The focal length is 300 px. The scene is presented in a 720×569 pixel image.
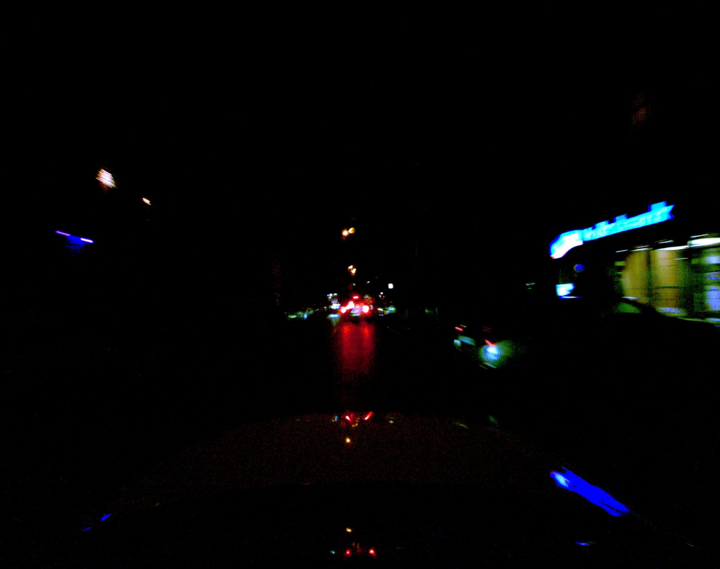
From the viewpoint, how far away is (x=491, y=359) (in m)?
5.17

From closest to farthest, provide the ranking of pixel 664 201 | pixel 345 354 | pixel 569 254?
pixel 345 354 → pixel 664 201 → pixel 569 254

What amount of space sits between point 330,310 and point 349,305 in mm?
16326

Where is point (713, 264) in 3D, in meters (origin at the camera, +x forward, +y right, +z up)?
(9.29, 10.48, 0.55)

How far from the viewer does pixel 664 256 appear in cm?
1122

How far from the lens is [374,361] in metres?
7.74

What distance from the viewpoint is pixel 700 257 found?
932 centimetres

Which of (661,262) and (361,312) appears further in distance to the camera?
(361,312)

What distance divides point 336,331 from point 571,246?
440 inches

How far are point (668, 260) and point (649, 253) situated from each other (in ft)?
4.87

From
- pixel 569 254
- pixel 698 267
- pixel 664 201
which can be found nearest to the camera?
pixel 698 267

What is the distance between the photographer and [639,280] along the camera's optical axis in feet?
37.1

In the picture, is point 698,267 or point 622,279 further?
point 622,279

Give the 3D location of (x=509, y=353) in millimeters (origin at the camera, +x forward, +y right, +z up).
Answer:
(5151, 2518, -1159)

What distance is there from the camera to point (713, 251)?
917cm

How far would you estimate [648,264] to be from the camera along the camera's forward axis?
10680mm

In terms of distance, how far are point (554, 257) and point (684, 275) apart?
24.6ft

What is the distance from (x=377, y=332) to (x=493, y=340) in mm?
10310

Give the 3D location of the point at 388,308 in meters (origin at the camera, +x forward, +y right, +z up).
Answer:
(26.62, 2.46, -2.13)

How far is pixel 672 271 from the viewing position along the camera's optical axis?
1122 cm

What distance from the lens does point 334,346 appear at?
34.6ft

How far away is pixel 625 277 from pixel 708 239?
2417mm

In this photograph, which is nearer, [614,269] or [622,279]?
[622,279]
